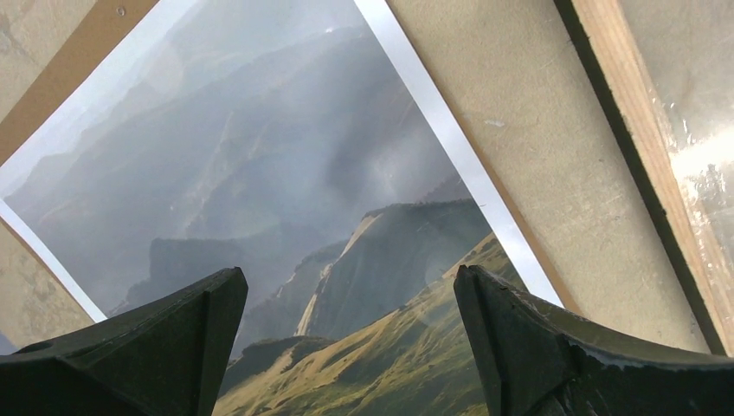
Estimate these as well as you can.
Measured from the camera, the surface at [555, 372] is 7.8 cm away.
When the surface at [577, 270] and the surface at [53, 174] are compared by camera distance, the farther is the surface at [53, 174].
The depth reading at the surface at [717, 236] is 17.9 cm.
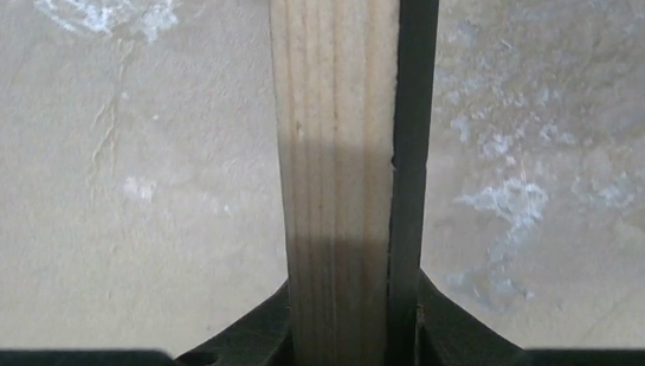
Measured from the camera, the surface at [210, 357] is 7.4 cm away.
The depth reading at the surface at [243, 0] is 16.5 cm.
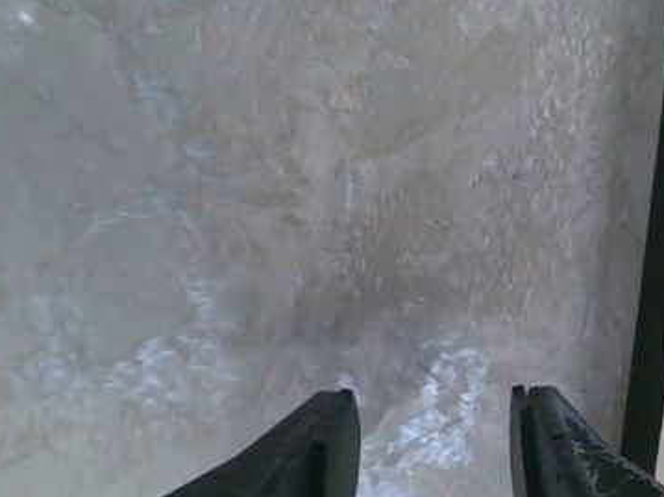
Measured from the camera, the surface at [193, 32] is 15.2 cm away.
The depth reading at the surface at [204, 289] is 16.7 cm.
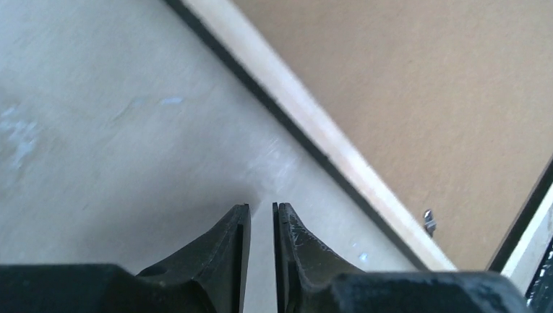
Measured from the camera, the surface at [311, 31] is 15.0 cm away.
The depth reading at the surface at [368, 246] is 19.9 cm.
